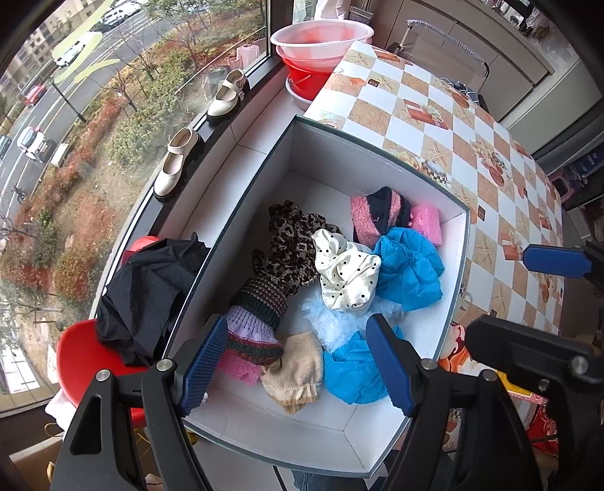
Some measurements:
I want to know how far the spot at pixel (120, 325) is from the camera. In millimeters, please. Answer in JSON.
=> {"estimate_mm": 371}
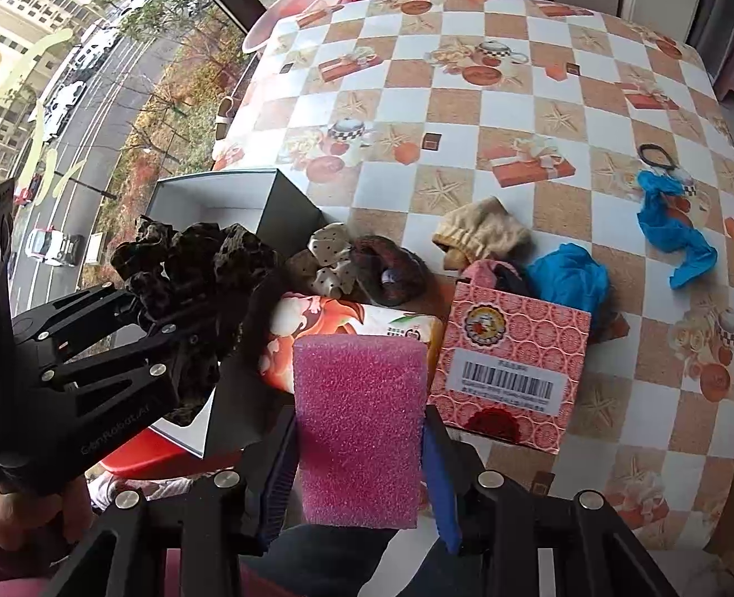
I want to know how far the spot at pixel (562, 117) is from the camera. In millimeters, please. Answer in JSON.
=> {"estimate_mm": 317}
